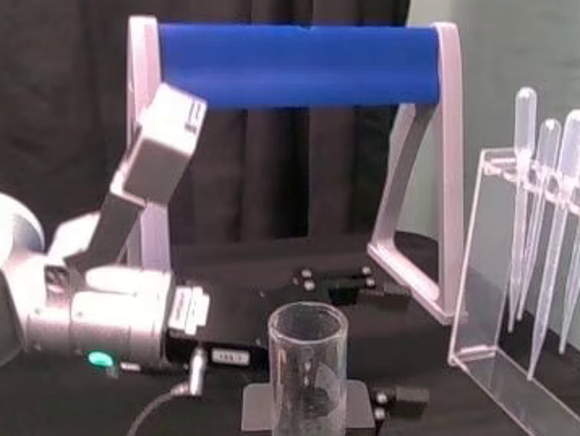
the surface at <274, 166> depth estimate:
1.060 metres
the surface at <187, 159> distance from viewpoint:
0.274 metres
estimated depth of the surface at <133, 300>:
0.356 metres
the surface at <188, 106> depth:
0.285 metres
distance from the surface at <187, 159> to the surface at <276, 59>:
0.277 metres
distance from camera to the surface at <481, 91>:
1.165 metres
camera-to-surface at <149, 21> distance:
0.487 metres
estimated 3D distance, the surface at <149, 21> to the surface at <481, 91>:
0.823 metres
